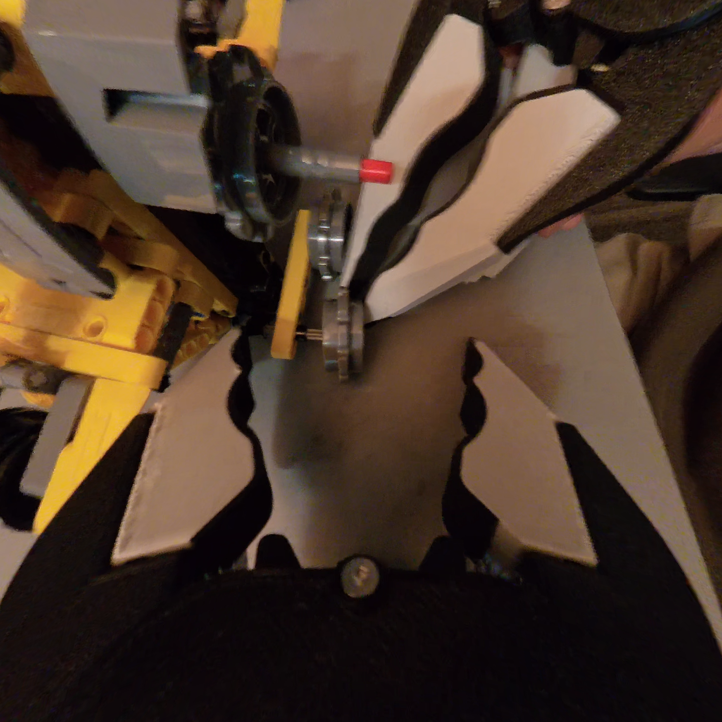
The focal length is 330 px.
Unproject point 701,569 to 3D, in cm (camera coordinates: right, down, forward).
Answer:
(12.8, 7.8, 12.2)

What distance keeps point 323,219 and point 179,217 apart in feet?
0.194

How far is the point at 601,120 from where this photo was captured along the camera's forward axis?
0.291 ft

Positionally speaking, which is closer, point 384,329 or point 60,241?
point 60,241

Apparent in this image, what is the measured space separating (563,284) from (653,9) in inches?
3.83

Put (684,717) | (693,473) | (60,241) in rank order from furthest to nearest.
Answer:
(693,473) → (60,241) → (684,717)

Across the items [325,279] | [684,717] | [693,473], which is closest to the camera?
[684,717]

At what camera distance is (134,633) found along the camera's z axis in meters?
0.046

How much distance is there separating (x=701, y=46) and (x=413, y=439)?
139mm

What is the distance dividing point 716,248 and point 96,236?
32.0cm

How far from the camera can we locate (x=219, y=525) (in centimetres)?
6.3

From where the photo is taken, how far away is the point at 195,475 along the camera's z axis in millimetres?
73

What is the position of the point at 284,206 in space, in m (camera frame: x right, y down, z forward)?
(-0.021, -0.043, 0.092)

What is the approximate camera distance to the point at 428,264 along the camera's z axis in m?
0.120

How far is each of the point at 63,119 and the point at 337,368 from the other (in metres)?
0.100

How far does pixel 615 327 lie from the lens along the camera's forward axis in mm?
151

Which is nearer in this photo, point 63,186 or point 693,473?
point 63,186

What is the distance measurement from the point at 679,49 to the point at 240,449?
0.464 ft

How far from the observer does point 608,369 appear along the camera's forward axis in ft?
0.480

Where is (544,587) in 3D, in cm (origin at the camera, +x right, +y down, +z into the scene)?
(3.0, 3.7, 5.4)

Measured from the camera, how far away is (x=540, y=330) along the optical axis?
154 mm

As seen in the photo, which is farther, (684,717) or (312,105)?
(312,105)

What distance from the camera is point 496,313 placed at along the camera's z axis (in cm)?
15.9
